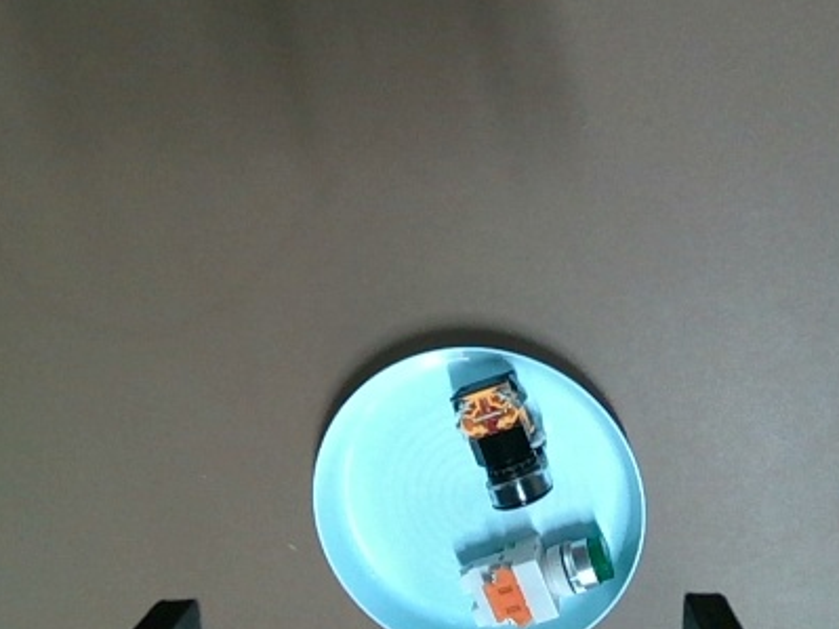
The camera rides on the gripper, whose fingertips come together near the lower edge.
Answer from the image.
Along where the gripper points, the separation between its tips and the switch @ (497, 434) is 0.257 m.
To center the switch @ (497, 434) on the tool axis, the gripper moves 0.009 m to the right and 0.027 m down.
